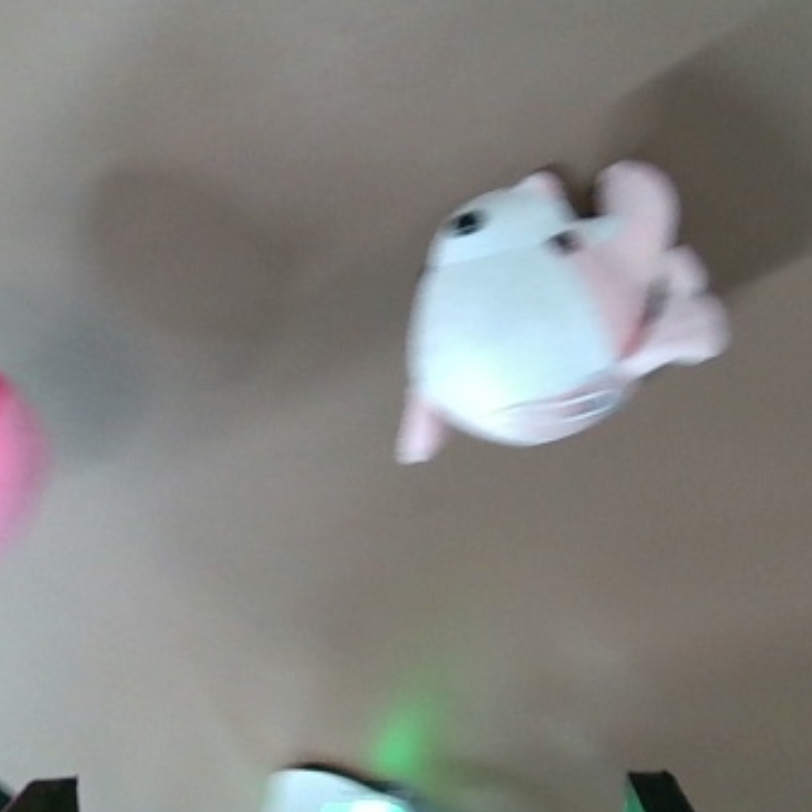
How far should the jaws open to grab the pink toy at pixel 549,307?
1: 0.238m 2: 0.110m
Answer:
2: 0.110m
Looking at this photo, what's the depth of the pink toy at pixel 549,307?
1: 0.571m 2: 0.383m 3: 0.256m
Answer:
2: 0.383m
